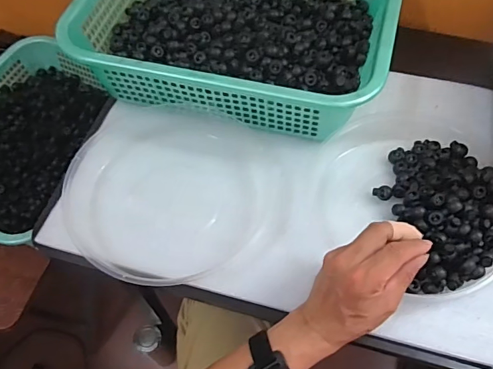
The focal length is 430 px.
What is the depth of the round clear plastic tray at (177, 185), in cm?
51.2
